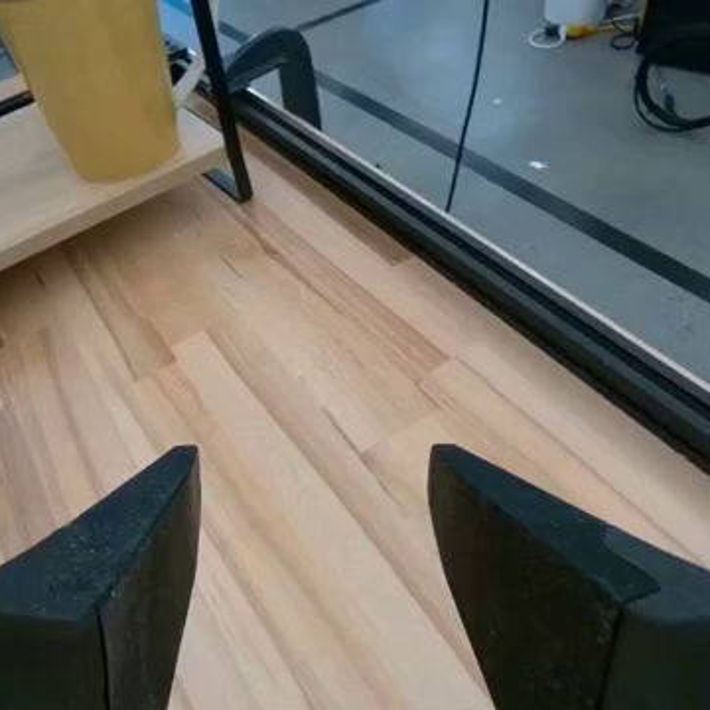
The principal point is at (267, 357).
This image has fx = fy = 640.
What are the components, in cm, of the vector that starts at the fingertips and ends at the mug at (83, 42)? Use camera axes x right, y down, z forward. (-10.9, -19.3, 24.3)
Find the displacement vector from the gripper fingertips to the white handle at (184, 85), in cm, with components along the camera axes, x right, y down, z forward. (-6.2, -20.2, 32.2)
